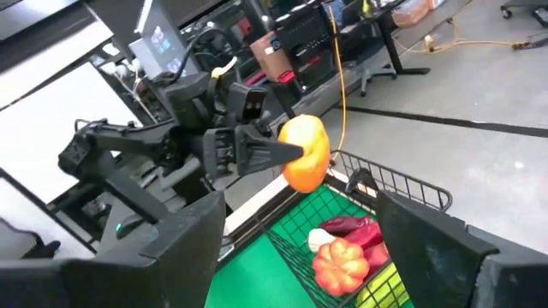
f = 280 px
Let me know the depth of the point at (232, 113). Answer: 0.38 metres
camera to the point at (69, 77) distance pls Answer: 2.74 metres
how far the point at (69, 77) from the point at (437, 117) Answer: 3.46 metres
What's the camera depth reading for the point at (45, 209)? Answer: 2.84 metres
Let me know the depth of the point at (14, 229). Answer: 2.68 metres
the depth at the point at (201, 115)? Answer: 0.38 metres
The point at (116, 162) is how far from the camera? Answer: 0.58 metres
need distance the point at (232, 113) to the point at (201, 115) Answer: 0.04 metres
